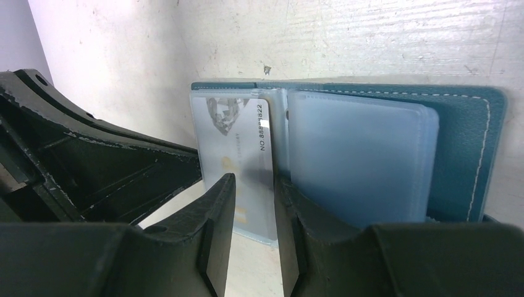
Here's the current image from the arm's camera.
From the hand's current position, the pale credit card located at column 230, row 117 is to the left.
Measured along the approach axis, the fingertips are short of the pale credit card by 2.8 cm.
